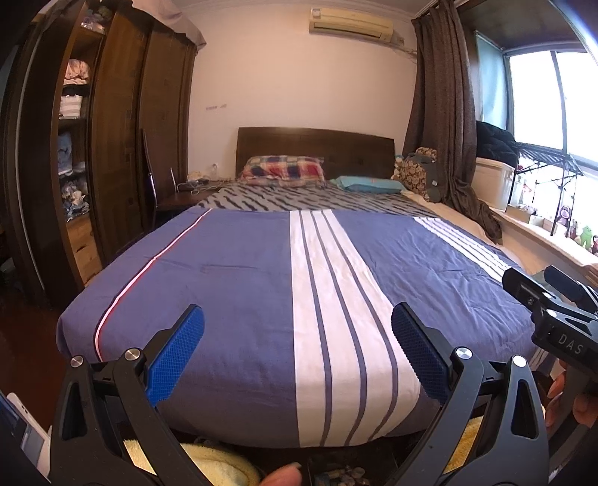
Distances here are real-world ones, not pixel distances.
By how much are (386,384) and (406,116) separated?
239.3 centimetres

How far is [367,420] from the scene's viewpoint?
29.3cm

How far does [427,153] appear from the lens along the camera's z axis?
171.0 cm

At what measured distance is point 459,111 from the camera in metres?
1.15

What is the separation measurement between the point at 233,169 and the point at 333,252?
1.75 meters

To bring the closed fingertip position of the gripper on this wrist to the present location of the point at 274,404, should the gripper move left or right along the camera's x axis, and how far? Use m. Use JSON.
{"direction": "left", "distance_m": 0.038}

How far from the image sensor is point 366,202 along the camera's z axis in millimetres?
1408

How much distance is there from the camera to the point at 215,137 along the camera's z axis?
1.99 meters

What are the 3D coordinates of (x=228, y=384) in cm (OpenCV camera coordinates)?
(-10.5, 21.0, 27.9)

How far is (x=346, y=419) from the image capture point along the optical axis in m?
0.28

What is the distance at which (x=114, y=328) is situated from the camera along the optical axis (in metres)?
0.31

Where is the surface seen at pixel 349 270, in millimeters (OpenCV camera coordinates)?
(127, 77, 581)

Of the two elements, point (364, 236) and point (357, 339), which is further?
point (364, 236)

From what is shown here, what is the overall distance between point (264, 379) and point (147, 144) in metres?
1.74

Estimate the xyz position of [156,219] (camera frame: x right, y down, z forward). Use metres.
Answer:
(-1.077, -0.160, 1.478)

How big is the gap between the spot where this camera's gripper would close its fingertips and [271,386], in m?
0.24

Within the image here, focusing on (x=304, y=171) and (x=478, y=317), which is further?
(x=304, y=171)

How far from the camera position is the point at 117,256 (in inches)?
46.69

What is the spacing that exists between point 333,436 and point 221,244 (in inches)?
23.97

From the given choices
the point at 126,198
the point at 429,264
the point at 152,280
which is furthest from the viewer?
the point at 126,198

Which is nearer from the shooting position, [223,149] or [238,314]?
[238,314]

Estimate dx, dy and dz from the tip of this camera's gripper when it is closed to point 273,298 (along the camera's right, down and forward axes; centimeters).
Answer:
(-5.4, 8.4, 32.9)

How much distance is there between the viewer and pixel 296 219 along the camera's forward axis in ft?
3.22

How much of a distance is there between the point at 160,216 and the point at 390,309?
1.66 metres

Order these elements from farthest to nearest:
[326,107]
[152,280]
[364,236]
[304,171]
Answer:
[326,107] > [304,171] > [364,236] > [152,280]

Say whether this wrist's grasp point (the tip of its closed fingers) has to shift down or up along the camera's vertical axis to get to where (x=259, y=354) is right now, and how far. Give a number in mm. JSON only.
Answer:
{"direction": "down", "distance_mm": 140}

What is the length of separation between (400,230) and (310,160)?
1.08m
